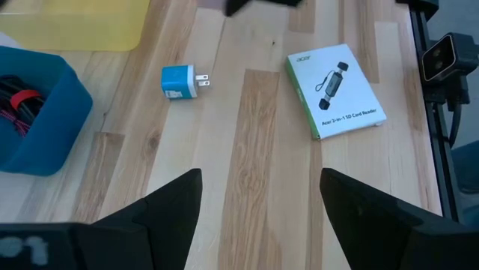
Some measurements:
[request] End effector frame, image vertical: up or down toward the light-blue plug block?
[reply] Needs to go up.
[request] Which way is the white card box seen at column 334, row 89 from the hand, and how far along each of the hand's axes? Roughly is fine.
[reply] It needs 105 mm to the right, 9 mm up and 205 mm forward.
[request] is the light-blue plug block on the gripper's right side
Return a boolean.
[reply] false
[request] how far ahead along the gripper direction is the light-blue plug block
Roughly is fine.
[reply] Still 193 mm.
